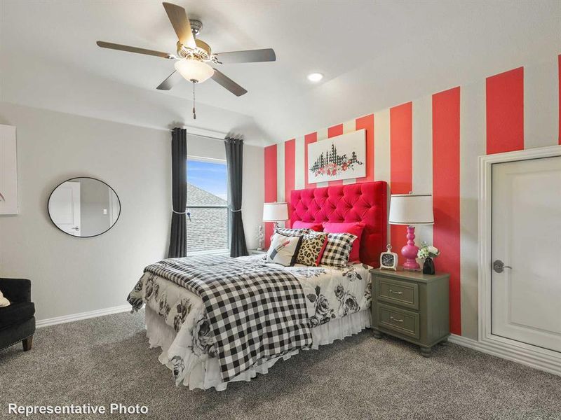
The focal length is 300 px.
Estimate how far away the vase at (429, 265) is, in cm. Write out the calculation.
Edge pixels: (428, 256), (428, 274)
True size ≈ 17.8 cm
Size in pixels = 274 - 256 = 18 px
Depth = focal length · true size / size in pixels = 300 · 17.8 / 18 = 296.7 cm
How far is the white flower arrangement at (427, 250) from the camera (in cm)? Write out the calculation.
Edge pixels: (417, 252), (439, 252)
True size ≈ 22.0 cm
Size in pixels = 439 - 417 = 22 px
Depth = focal length · true size / size in pixels = 300 · 22.0 / 22 = 300.0 cm
